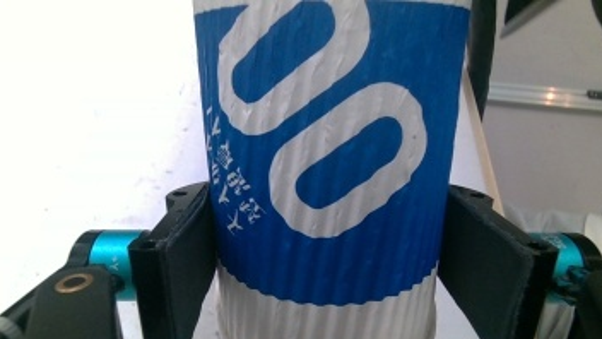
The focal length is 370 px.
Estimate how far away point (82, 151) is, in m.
0.29
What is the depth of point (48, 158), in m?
0.29
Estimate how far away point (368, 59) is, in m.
0.06
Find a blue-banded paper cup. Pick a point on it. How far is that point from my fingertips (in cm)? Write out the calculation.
Where the fingertips would meet: pixel (325, 225), depth ≈ 11.2 cm
Blue-banded paper cup: pixel (329, 74), depth ≈ 6.5 cm
Ahead = object depth - fingertip depth = 6.5 - 11.2 = -4.7 cm
Right of the fingertips ≈ -0.4 cm
Down from the fingertips ≈ -2.9 cm
Straight-line distance = √(ahead² + right² + down²) = √((-4.7)² + (-0.4)² + (-2.9)²) = 5.5 cm
